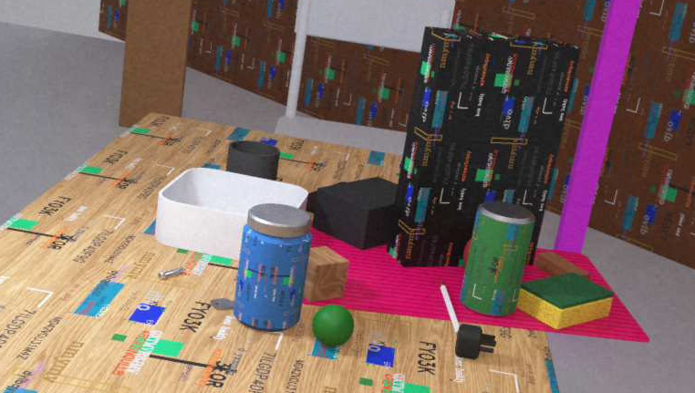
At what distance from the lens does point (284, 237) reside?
0.994m

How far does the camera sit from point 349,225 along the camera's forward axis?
1.296 m

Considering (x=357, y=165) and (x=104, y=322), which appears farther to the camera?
(x=357, y=165)

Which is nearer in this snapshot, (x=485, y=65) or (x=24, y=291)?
(x=24, y=291)

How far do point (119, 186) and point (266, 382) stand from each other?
0.549 m

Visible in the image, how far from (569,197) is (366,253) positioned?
1524 millimetres

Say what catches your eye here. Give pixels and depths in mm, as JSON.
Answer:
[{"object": "bin", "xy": [218, 195], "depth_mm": 1343}, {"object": "box", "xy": [357, 212], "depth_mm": 1284}, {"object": "jar", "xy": [273, 267], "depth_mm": 999}, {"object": "key", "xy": [222, 304], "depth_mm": 1068}]

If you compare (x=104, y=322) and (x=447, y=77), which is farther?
(x=447, y=77)

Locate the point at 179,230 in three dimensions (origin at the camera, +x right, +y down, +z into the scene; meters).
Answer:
(-0.201, 0.040, 1.197)

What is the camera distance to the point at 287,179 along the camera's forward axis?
153.4 cm

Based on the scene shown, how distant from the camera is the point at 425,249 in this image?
1.256 metres

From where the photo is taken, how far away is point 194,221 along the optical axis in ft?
3.905

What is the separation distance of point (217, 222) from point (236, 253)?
4.4 centimetres

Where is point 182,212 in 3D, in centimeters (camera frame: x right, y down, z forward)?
(-19.5, 1.8, 118.9)

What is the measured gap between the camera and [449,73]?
1.182 metres

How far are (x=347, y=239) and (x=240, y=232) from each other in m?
0.173

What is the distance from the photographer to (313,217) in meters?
1.337

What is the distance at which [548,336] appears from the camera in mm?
2773
